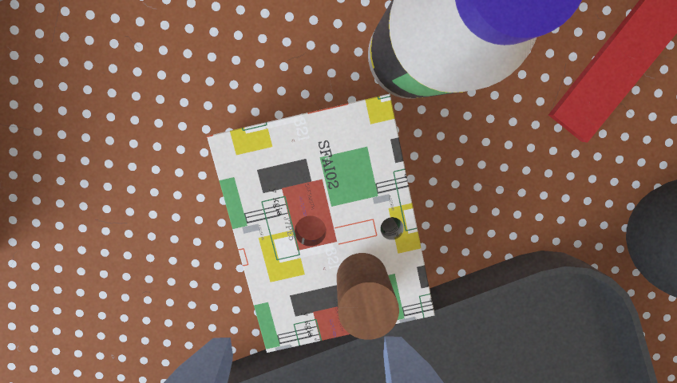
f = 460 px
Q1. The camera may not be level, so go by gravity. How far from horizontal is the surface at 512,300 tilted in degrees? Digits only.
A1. 0

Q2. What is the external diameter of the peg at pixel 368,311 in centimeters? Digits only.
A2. 2.7

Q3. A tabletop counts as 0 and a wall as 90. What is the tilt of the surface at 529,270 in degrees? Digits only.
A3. 90

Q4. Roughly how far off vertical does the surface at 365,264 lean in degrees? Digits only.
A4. 0

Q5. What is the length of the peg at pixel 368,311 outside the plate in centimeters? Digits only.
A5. 4.2

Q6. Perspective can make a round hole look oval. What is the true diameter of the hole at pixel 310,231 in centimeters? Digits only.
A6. 1.6

